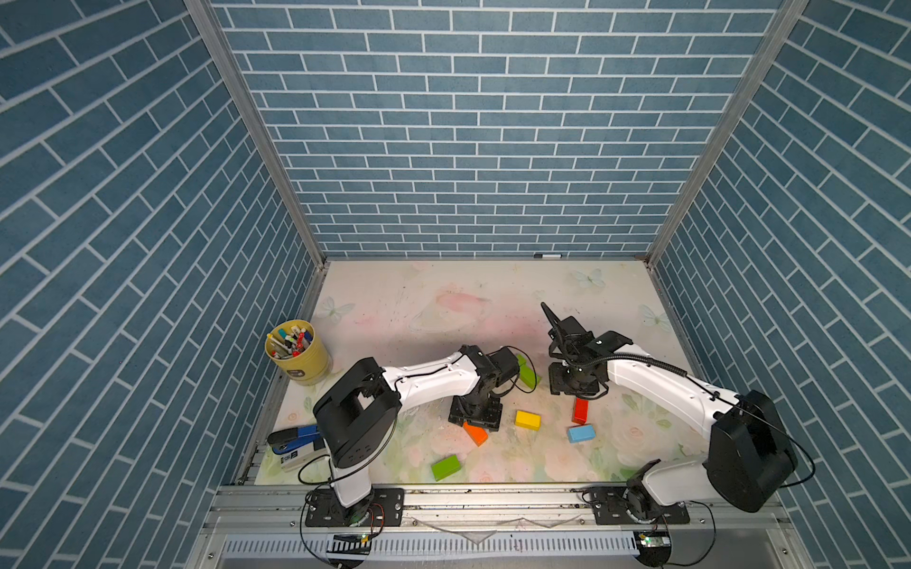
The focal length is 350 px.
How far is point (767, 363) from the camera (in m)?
0.79
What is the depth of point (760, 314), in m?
0.80
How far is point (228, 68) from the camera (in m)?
0.78
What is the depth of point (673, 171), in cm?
101.7
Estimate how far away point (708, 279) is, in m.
0.98
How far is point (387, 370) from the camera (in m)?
0.51
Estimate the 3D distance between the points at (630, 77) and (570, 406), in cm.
81.5
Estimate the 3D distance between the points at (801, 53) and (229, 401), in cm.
144.1
